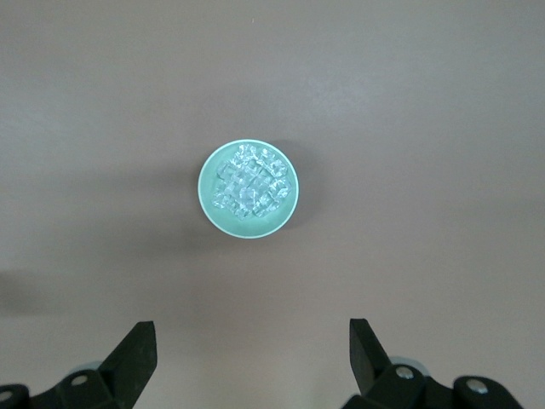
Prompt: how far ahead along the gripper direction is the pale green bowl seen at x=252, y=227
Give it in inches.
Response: 12.2 inches or so.

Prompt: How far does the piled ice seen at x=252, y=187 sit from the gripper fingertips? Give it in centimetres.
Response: 31.7 centimetres from the fingertips.

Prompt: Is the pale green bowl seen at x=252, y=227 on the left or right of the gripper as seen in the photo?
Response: Going by the photo, left.

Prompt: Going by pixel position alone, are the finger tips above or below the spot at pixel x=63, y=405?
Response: The finger tips appear above the spot at pixel x=63, y=405 in the frame.

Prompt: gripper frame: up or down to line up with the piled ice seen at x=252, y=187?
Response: Move up.

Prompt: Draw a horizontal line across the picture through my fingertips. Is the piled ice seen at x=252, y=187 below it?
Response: No.

